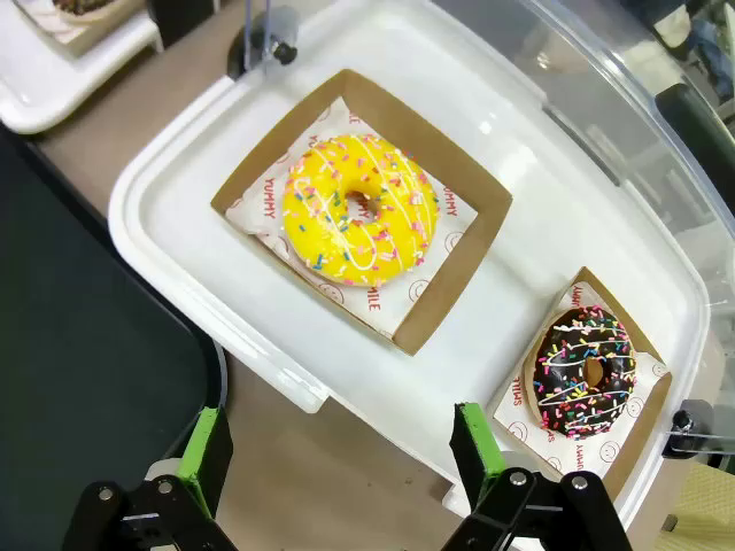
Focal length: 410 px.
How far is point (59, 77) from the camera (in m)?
0.23
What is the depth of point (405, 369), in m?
0.26
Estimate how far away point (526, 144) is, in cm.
31.2
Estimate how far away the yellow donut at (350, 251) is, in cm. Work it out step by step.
True span ≈ 8.8 cm
Opposite edges: (325, 142), (393, 277)
Span in pixels = √((393 − 325)² + (277 − 142)²) = 151 px
Depth = focal length × true span / span in pixels = 410 × 8.8 / 151 = 23.9 cm
